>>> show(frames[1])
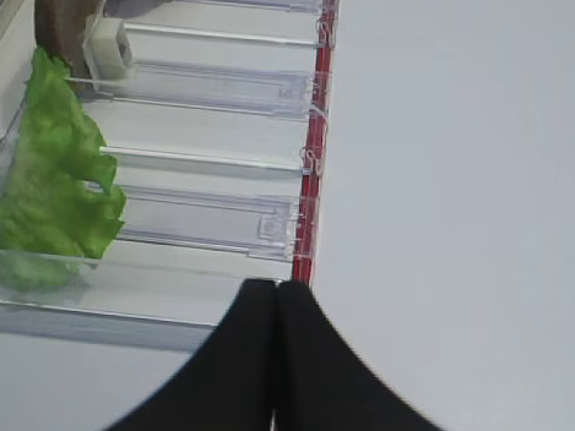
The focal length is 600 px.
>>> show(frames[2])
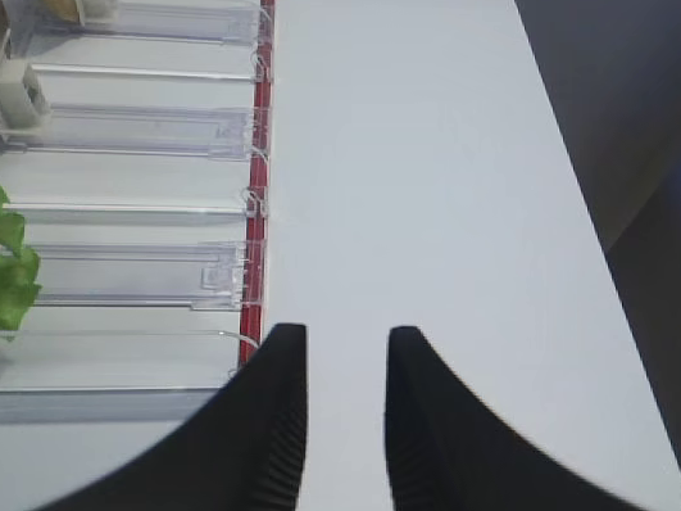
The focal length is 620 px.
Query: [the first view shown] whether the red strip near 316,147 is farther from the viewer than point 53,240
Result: Yes.
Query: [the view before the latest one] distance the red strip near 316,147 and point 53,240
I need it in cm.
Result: About 16.6 cm.
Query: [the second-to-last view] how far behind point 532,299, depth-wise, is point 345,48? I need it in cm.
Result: About 10.5 cm.
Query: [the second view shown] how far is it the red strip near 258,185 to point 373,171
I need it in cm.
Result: About 7.2 cm.
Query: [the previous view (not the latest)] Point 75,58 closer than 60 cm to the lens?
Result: Yes.
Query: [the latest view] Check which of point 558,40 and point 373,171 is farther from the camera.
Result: Point 558,40.
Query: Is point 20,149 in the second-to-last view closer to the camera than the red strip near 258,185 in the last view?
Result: Yes.
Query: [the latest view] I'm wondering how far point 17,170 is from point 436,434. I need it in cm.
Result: About 35.1 cm.
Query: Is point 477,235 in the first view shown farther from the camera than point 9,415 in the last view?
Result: Yes.
